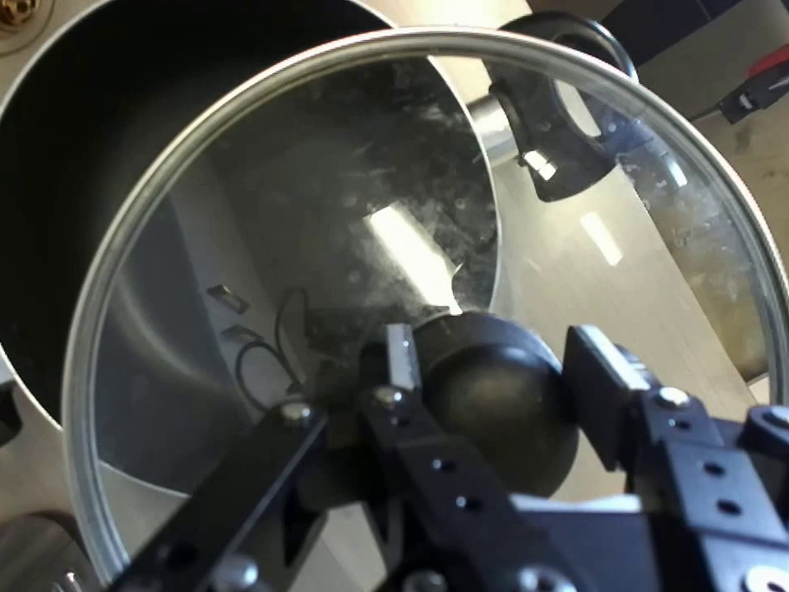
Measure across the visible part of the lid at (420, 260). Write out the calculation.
Actual span: about 24.2 cm
Edges: (69, 347), (740, 181)
Apparent span = sqrt((740 - 69)^2 + (347 - 181)^2) = 691 px
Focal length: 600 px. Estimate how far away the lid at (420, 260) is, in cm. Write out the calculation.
Distance from the camera = focal length * actual span / apparent span = 600 * 24.2 / 691 = 21.0 cm
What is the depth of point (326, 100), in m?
0.218
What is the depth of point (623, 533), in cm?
9.2
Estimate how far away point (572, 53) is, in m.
0.217
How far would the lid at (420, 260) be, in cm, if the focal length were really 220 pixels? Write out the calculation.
Distance from the camera = focal length * actual span / apparent span = 220 * 24.2 / 691 = 7.7 cm
